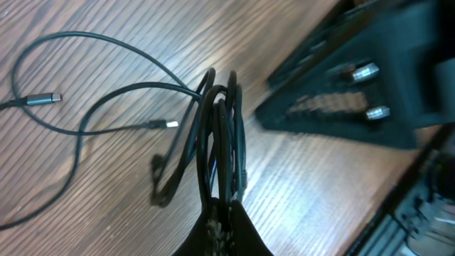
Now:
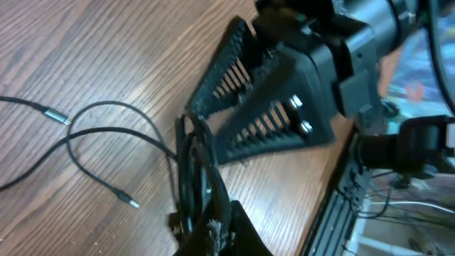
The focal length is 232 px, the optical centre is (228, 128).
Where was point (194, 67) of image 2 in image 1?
[240, 43]
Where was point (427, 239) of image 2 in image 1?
out of view
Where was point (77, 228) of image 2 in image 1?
[91, 209]
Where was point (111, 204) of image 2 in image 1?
[127, 189]
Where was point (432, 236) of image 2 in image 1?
out of view
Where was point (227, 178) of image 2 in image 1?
[259, 180]
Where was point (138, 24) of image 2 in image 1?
out of view
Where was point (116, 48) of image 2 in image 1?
[151, 11]
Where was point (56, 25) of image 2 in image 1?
out of view
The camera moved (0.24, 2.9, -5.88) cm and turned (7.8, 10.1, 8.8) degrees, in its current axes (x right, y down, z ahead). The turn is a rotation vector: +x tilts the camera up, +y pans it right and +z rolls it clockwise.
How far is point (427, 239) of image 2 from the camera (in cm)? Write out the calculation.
Match in image 1: out of view, so can't triangulate
Depth ~ 189.6 cm
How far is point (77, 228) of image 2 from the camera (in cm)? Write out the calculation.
Match in image 1: (91, 209)
Lens distortion: small
With the camera's turn undone = (91, 209) rotated by (-7.8, -10.1, -8.8) degrees = (36, 289)
Shift in y = 289 - 228 = 61 px
Pixels from centre = 289 - 128 = 161 px
Depth = (focal length * move down - pixels from centre * move ahead) / shift = (232 * 2.9 - 161 * (-5.88)) / 61 = (672.8 - (-946.68)) / 61 = 1619.48 / 61 = 26.5 cm
